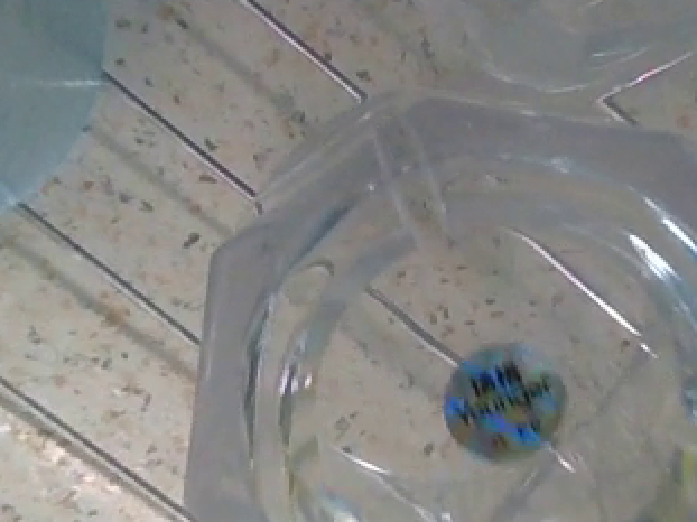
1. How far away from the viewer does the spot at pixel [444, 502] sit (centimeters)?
The depth is 9 cm.
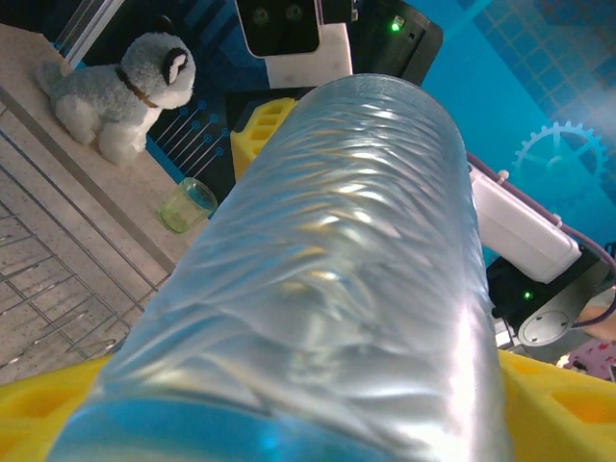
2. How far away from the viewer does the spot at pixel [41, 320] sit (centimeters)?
The depth is 38 cm.
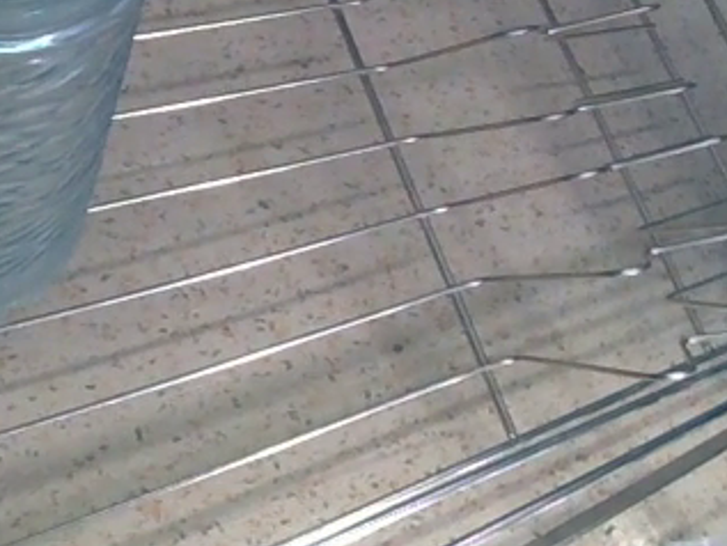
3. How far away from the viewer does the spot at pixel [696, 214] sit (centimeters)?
The depth is 44 cm.
